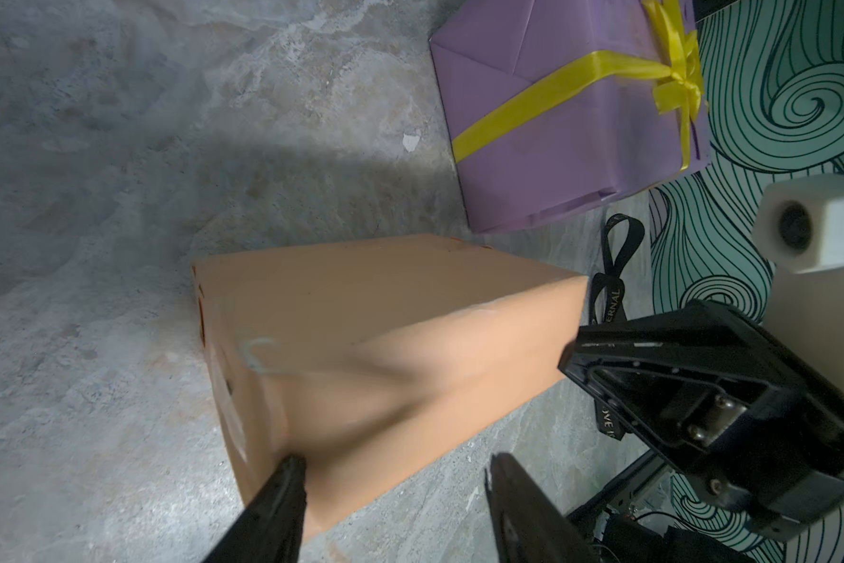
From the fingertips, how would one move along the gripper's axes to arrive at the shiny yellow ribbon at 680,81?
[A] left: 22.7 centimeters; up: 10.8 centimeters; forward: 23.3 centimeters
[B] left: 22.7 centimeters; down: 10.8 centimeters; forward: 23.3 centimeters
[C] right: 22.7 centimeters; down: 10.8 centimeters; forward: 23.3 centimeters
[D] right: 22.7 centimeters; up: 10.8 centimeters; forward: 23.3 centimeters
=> [D]
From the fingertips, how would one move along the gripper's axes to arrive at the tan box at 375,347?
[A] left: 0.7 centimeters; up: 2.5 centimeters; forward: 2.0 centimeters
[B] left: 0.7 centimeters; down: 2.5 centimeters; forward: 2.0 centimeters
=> [A]
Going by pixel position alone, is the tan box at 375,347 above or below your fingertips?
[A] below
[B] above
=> [B]
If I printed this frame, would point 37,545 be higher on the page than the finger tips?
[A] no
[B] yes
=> [A]
